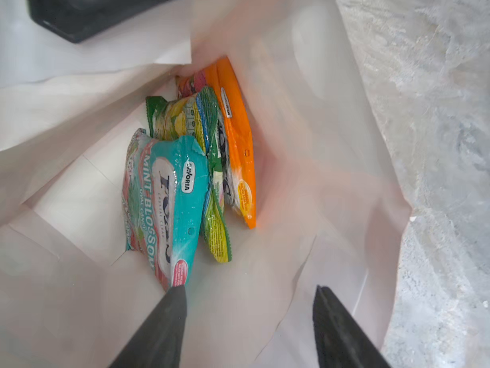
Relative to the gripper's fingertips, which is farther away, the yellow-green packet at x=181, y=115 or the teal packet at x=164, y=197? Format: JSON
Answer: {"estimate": "yellow-green packet"}
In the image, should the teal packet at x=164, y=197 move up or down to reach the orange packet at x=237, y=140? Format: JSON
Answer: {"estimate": "up"}
